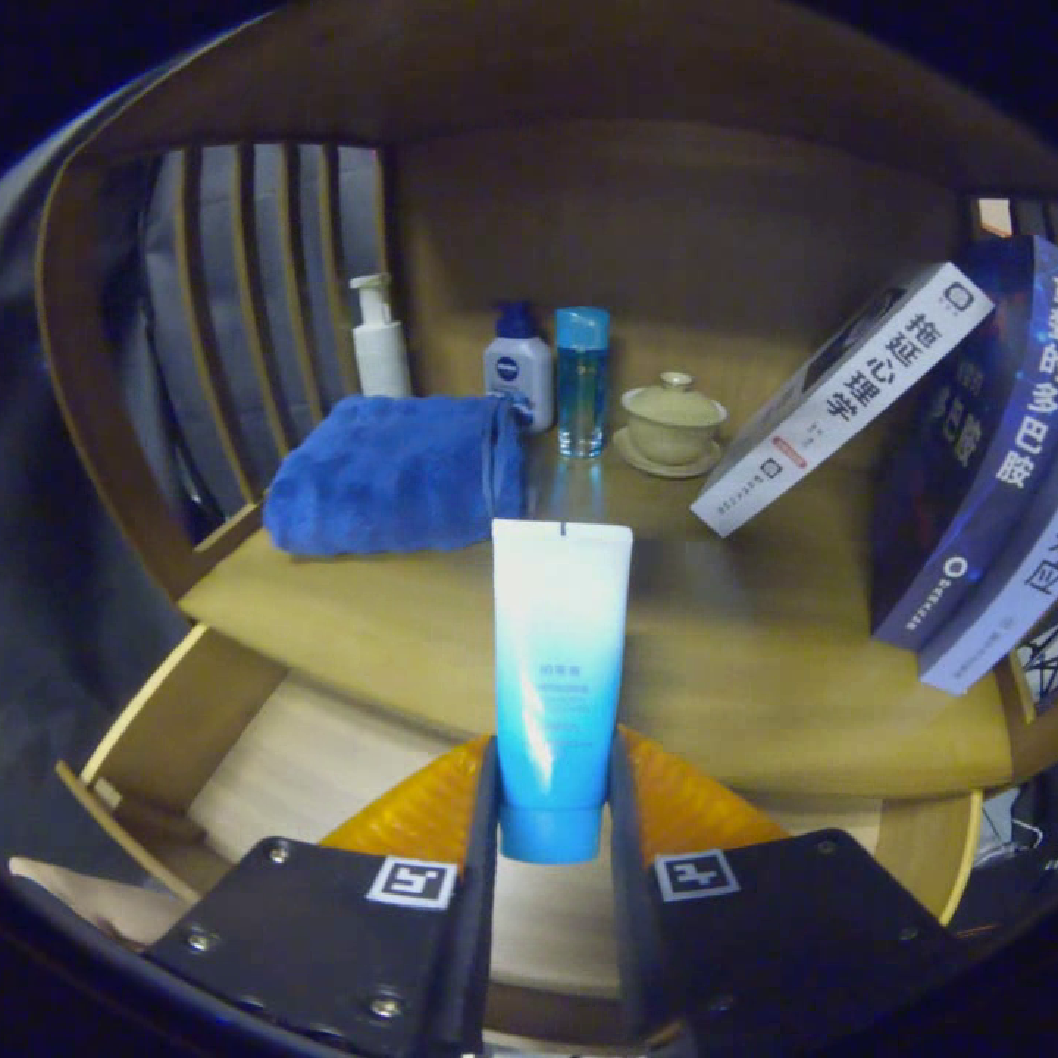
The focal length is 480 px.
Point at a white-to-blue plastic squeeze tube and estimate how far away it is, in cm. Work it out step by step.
Position in the image: (562, 560)
Endpoints: (495, 690), (618, 695)
Size in pixels = √((618 - 495)² + (695 - 690)²) = 123 px
Physical size ≈ 3.2 cm
Depth = focal length × physical size / size in pixels = 480 × 3.2 / 123 = 12.5 cm
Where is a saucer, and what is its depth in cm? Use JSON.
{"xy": [639, 460], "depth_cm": 36.4}
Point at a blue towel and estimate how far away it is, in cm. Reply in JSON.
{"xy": [398, 479], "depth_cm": 26.7}
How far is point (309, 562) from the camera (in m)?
0.289
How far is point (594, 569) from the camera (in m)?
0.118
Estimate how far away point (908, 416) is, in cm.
32.7
